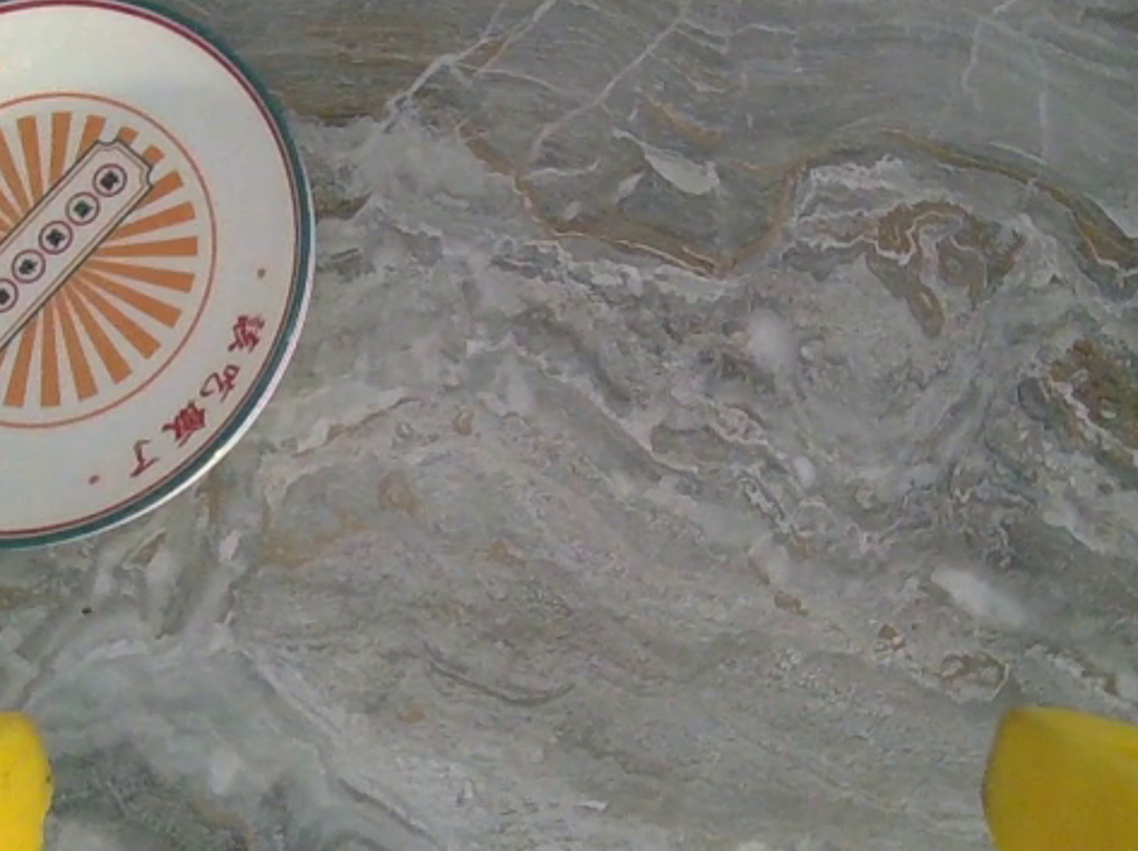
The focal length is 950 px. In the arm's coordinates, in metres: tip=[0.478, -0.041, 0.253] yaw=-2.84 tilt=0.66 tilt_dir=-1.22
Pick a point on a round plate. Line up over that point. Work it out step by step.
Round plate: at (32, 253)
Going straight down, the gripper lands at: (544, 660)
Error right in the picture ≈ -0.183 m
Error up in the picture ≈ 0.144 m
Picture right, in the arm's axes = (cos(yaw), sin(yaw)) = (cos(-2.84), sin(-2.84)) = (-0.955, -0.297)
Picture up, in the arm's axes = (-sin(yaw), cos(yaw)) = (0.297, -0.955)
Move = error right × picture right + error up × picture up = -0.183 × (-0.955, -0.297) + 0.144 × (0.297, -0.955) = (0.218, -0.083) m
Goal = tip + move = (0.478, -0.041) + (0.218, -0.083) = (0.696, -0.124) m
Distance to move = √(0.218² + (-0.083)²) = 0.233 m
Lined up already (within 0.02 m)? 0.233 ≥ 0.02, so no
